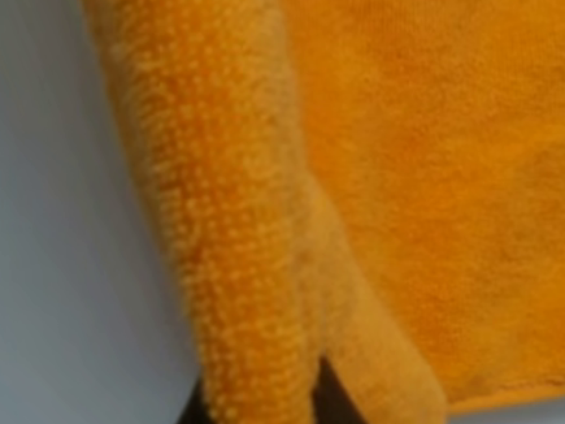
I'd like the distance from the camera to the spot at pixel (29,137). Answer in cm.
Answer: 20.7cm
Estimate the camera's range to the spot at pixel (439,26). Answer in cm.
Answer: 22.2cm
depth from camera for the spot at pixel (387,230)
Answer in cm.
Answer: 22.4cm
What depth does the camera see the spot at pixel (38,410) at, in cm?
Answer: 21.5cm
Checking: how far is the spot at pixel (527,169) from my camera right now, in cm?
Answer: 23.3cm
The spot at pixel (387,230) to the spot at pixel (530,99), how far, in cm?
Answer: 5.6cm
